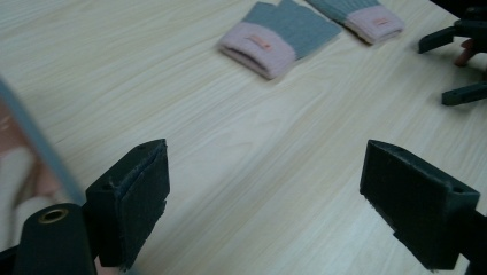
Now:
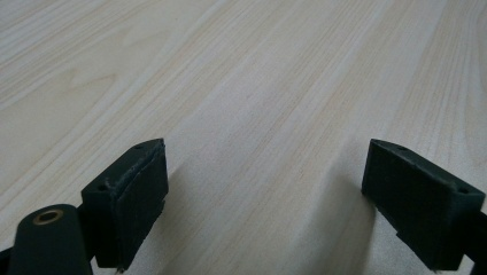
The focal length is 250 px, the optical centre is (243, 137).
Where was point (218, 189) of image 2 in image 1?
[303, 221]
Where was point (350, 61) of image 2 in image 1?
hidden
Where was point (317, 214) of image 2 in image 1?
[347, 243]
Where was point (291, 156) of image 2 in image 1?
[338, 211]
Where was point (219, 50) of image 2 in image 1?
[306, 140]
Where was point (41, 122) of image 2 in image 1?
[214, 163]
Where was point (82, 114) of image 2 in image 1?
[235, 163]
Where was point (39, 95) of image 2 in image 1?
[211, 146]
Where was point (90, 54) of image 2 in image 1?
[235, 125]
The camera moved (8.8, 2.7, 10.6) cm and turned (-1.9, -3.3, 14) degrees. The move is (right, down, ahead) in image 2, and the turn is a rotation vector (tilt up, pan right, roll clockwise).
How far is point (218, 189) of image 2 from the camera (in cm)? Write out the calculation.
Same point in image 1: (303, 221)
Lens distortion: small
Corrected for the turn = (303, 221) rotated by (1.9, 3.3, -14) degrees = (335, 195)
Disparity in x = 335 − 218 = 117 px
Pixels from centre = 335 − 243 = 92 px
Depth = (focal length × move right − pixels from centre × move ahead) / disparity = (250 × 8.8 − 92 × 10.6) / 117 = (2200 − 975.2) / 117 = 1224.8 / 117 = 10.5 cm
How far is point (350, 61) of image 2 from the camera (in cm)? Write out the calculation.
Same point in image 1: hidden, so can't triangulate
Depth by eye ≈ 13.6 cm
